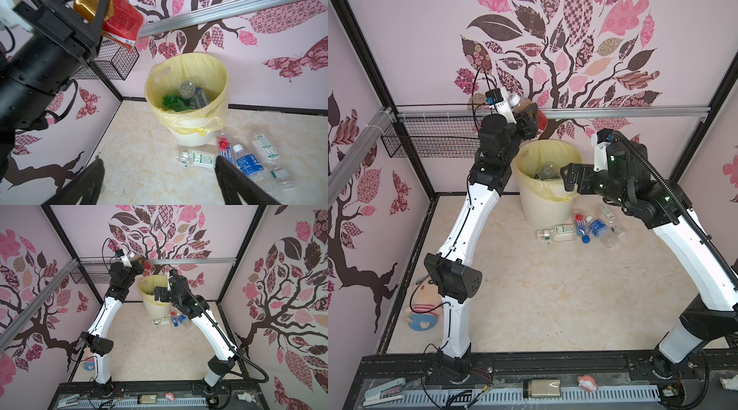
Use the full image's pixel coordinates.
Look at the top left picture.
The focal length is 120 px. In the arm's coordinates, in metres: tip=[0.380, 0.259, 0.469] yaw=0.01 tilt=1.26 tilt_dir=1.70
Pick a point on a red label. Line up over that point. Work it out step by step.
Red label: pixel (122, 23)
Going straight down, the gripper lands at: (200, 204)
Gap right in the image ≈ -0.034 m
Gap up in the image ≈ 0.168 m
Image right, in the arm's axes = (cos(yaw), sin(yaw)) = (cos(0.01), sin(0.01)) = (1.000, 0.010)
Image up, in the arm's axes = (-sin(yaw), cos(yaw)) = (-0.010, 1.000)
Move = gap right * image right + gap up * image up = -0.034 * (1.000, 0.010) + 0.168 * (-0.010, 1.000) = (-0.036, 0.168) m
Target = tip + move = (0.380, 0.259) + (-0.036, 0.168) = (0.344, 0.427) m
Length of the move = sqrt((-0.036)^2 + 0.168^2) = 0.172 m
Lined up to begin with (within 0.02 m)? 0.172 >= 0.02, so no
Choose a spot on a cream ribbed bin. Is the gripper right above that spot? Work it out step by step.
Cream ribbed bin: pixel (189, 139)
Going straight down, the gripper lands at: (200, 204)
Gap right in the image ≈ 0.010 m (measured in the arm's xy plane; from this camera angle, the point appears left of the landing spot)
Gap up in the image ≈ 0.170 m
Image right, in the arm's axes = (cos(yaw), sin(yaw)) = (cos(0.01), sin(0.01)) = (1.000, 0.010)
Image up, in the arm's axes = (-sin(yaw), cos(yaw)) = (-0.010, 1.000)
Move = gap right * image right + gap up * image up = 0.010 * (1.000, 0.010) + 0.170 * (-0.010, 1.000) = (0.008, 0.170) m
Target = tip + move = (0.380, 0.259) + (0.008, 0.170) = (0.388, 0.429) m
Length of the move = sqrt(0.008^2 + 0.170^2) = 0.170 m
Lined up (within 0.02 m)? 0.170 >= 0.02, so no
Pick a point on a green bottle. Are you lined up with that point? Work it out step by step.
Green bottle: pixel (173, 104)
Going straight down, the gripper lands at: (200, 204)
Gap right in the image ≈ -0.028 m
Gap up in the image ≈ 0.296 m
Image right, in the arm's axes = (cos(yaw), sin(yaw)) = (cos(0.01), sin(0.01)) = (1.000, 0.010)
Image up, in the arm's axes = (-sin(yaw), cos(yaw)) = (-0.010, 1.000)
Move = gap right * image right + gap up * image up = -0.028 * (1.000, 0.010) + 0.296 * (-0.010, 1.000) = (-0.031, 0.296) m
Target = tip + move = (0.380, 0.259) + (-0.031, 0.296) = (0.349, 0.555) m
Length of the move = sqrt((-0.031)^2 + 0.296^2) = 0.298 m
Lined up (within 0.02 m)? 0.298 >= 0.02, so no
